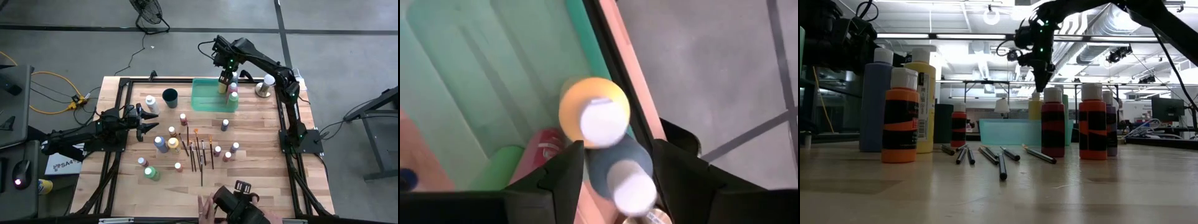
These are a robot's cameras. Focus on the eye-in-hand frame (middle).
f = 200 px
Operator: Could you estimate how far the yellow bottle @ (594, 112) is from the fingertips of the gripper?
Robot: The gap is 1.2 in.
